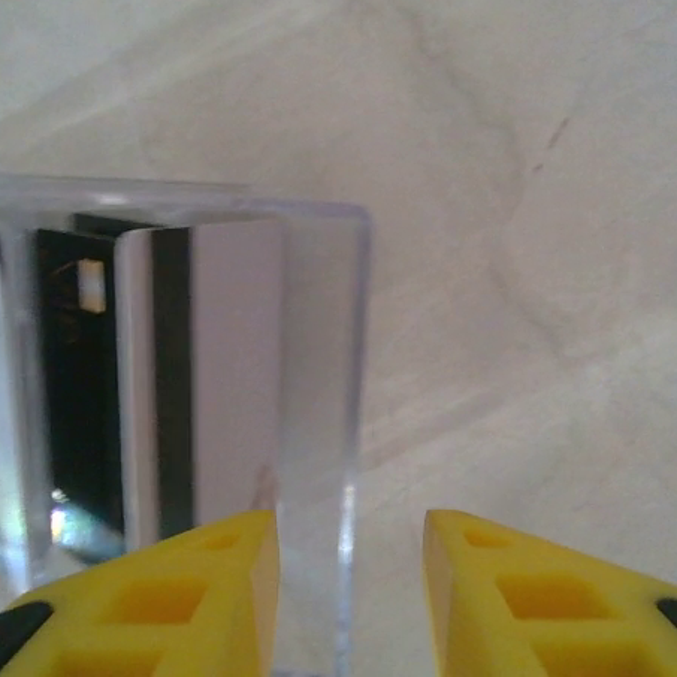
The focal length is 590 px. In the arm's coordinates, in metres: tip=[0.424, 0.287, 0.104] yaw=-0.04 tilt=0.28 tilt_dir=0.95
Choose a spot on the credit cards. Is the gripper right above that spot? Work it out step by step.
Credit cards: pixel (221, 363)
Spot straight below the gripper: (304, 374)
Offset right in the picture ≈ -0.021 m
Offset up in the picture ≈ 0.019 m
Picture right, in the arm's axes = (cos(yaw), sin(yaw)) = (cos(-0.04), sin(-0.04)) = (0.999, -0.040)
Picture up, in the arm's axes = (-sin(yaw), cos(yaw)) = (0.040, 0.999)
Move = offset right · picture right + offset up · picture up = -0.021 · (0.999, -0.040) + 0.019 · (0.040, 0.999) = (-0.020, 0.020) m
New position = tip + move = (0.424, 0.287) + (-0.020, 0.020) = (0.404, 0.307) m
Length of the move = √((-0.020)² + 0.020²) = 0.028 m
Lined up (within 0.02 m)? 0.028 ≥ 0.02, so no
